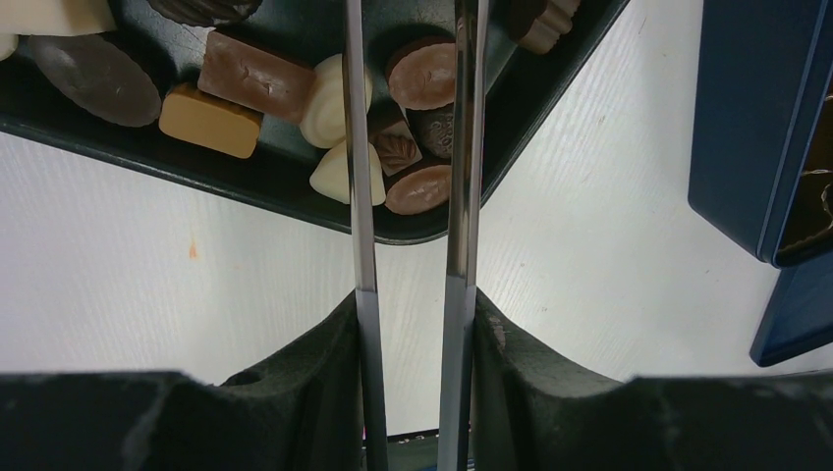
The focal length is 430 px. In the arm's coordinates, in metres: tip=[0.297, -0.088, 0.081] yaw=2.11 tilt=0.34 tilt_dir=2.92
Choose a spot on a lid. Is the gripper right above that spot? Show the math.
Lid: pixel (767, 36)
Where the gripper would land: (389, 209)
Error right in the picture ≈ 0.150 m
Error up in the picture ≈ 0.068 m
Picture right, in the arm's axes = (cos(yaw), sin(yaw)) = (cos(2.11), sin(2.11)) = (-0.513, 0.858)
Picture up, in the arm's axes = (-sin(yaw), cos(yaw)) = (-0.858, -0.513)
Move = error right × picture right + error up × picture up = 0.150 × (-0.513, 0.858) + 0.068 × (-0.858, -0.513) = (-0.135, 0.094) m
New position = tip + move = (0.297, -0.088) + (-0.135, 0.094) = (0.162, 0.006) m
Distance to move = √((-0.135)² + 0.094²) = 0.165 m
Lined up (within 0.02 m)? 0.165 ≥ 0.02, so no
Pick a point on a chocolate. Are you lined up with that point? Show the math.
Chocolate: pixel (87, 68)
Where the gripper would land: (389, 209)
Error right in the picture ≈ -0.093 m
Error up in the picture ≈ 0.068 m
Picture right, in the arm's axes = (cos(yaw), sin(yaw)) = (cos(2.11), sin(2.11)) = (-0.513, 0.858)
Picture up, in the arm's axes = (-sin(yaw), cos(yaw)) = (-0.858, -0.513)
Move = error right × picture right + error up × picture up = -0.093 × (-0.513, 0.858) + 0.068 × (-0.858, -0.513) = (-0.011, -0.115) m
New position = tip + move = (0.297, -0.088) + (-0.011, -0.115) = (0.286, -0.203) m
Distance to move = √((-0.011)² + (-0.115)²) = 0.116 m
Lined up (within 0.02 m)? 0.116 ≥ 0.02, so no
